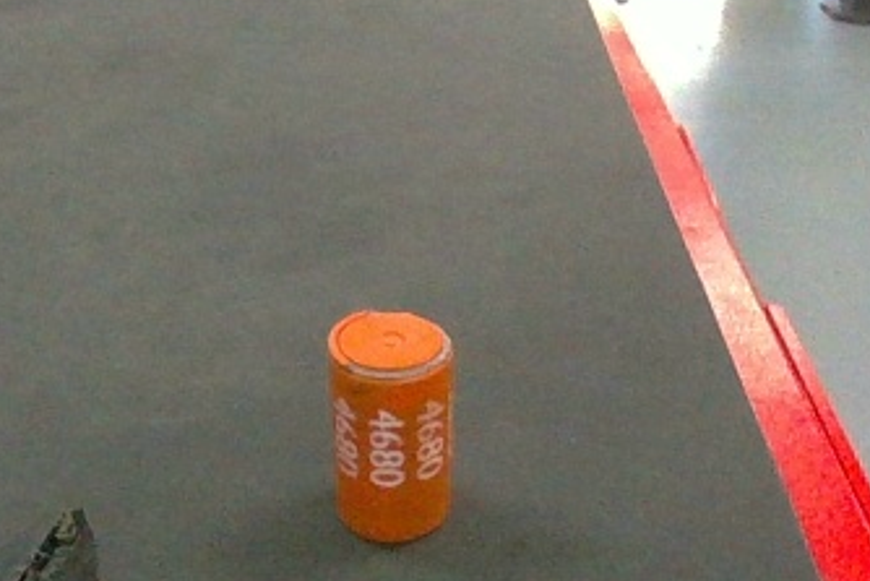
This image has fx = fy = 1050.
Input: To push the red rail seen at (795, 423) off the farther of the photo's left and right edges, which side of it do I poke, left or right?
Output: right
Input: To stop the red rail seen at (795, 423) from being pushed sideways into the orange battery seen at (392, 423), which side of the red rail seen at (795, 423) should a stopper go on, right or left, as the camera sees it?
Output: left
